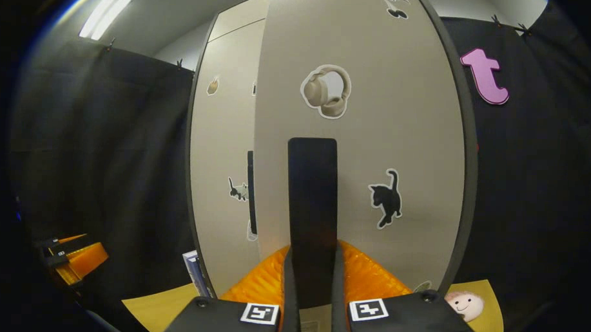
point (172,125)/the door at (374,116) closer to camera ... the door at (374,116)
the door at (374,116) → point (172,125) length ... 45.9 inches
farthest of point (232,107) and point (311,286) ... point (232,107)
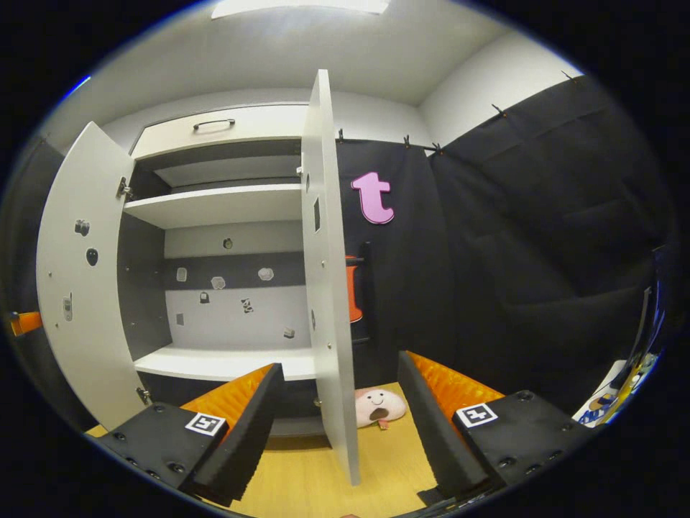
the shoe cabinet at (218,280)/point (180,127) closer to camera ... point (180,127)
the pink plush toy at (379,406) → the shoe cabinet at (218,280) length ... 27.3 inches
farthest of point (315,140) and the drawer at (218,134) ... the drawer at (218,134)
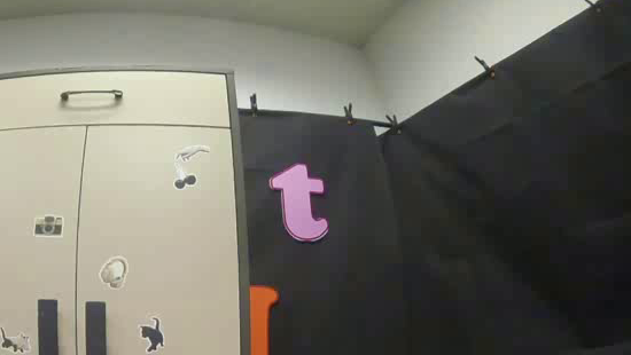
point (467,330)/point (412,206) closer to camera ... point (467,330)
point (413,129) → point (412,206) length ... 12.9 inches
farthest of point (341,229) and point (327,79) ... point (327,79)
